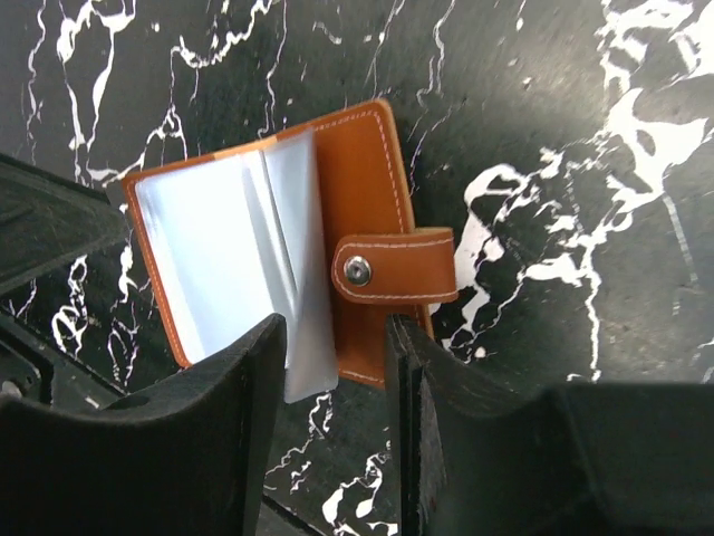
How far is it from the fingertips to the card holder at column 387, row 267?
1.2 in
